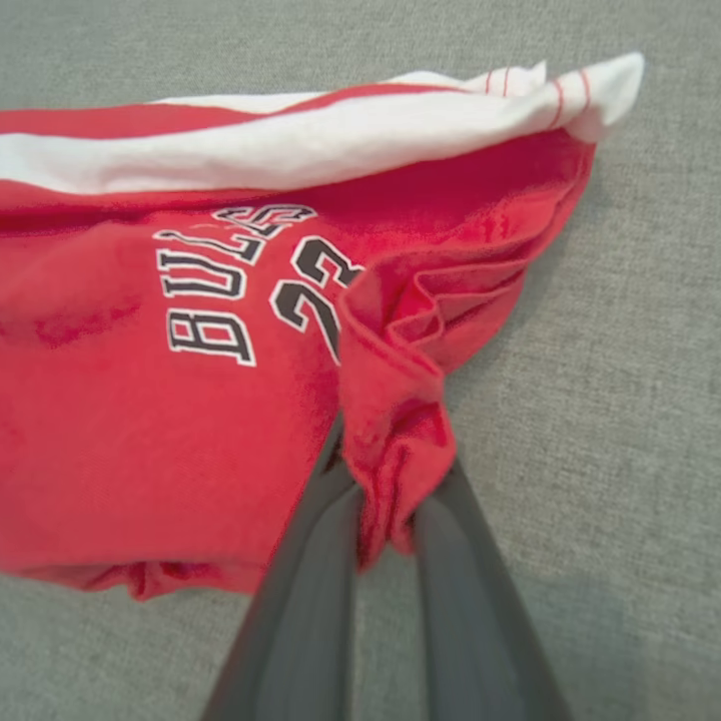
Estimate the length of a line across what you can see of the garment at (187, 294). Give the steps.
Real size ~ 13.3 cm
Edges: (178, 98), (201, 584)
Size in pixels = sqrt((201 - 178)**2 + (584 - 98)**2) = 487 px
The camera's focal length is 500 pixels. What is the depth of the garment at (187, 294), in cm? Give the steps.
Depth = focal length * real size / size in pixels = 500 * 13.3 / 487 = 13.7 cm
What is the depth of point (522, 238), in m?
0.12
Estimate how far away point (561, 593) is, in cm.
10.7
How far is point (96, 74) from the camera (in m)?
0.22
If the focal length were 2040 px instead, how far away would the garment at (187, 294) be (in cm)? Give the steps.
Depth = focal length * real size / size in pixels = 2040 * 13.3 / 487 = 55.7 cm
